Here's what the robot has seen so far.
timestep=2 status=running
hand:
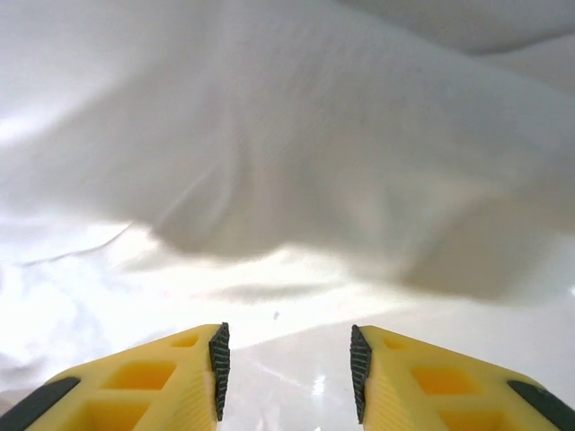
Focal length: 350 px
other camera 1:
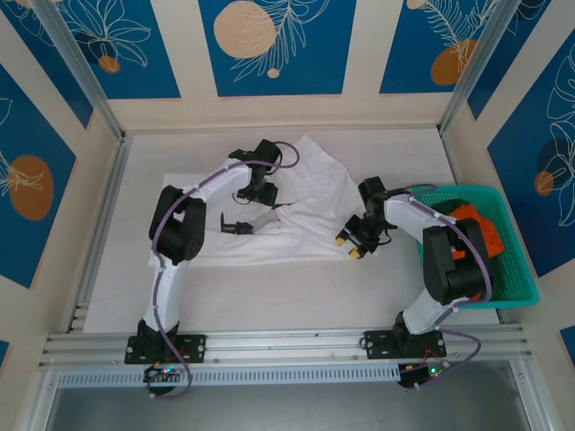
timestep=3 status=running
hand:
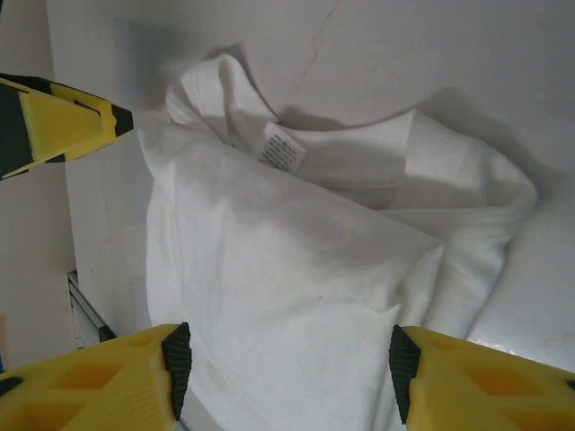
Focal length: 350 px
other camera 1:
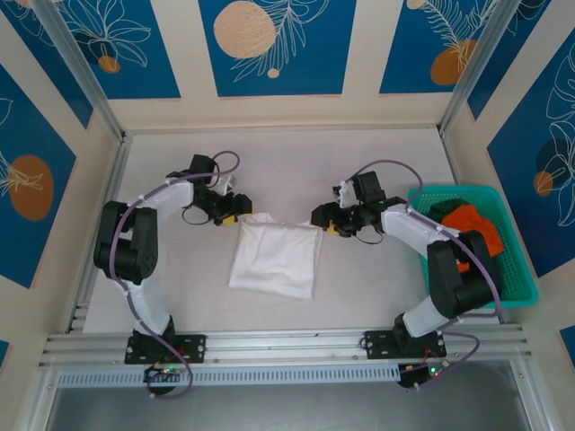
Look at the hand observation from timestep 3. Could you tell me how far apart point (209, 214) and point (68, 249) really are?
about 25.0 inches
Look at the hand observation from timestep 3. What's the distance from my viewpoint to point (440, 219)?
about 5.5 inches
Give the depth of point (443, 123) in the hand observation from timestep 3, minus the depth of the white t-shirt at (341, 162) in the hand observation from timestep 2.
2.1 inches
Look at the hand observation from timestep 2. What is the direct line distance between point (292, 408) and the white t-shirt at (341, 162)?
about 6.9 inches
